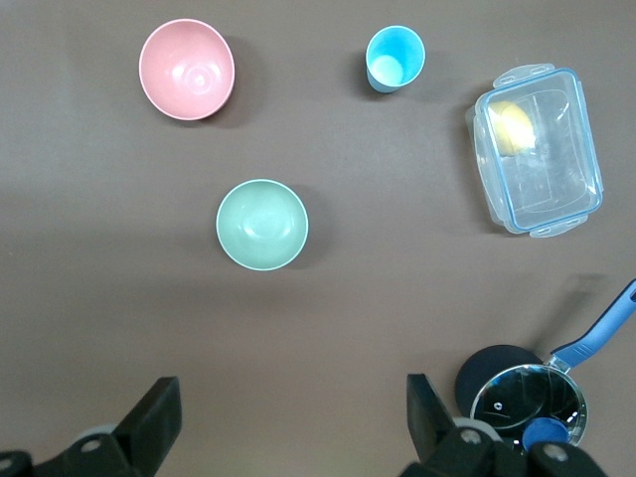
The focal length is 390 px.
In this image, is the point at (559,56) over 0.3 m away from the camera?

Yep.

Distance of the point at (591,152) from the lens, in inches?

20.7 in.

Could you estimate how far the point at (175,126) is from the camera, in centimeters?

59.9 cm.

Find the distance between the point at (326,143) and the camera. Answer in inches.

23.5 in.

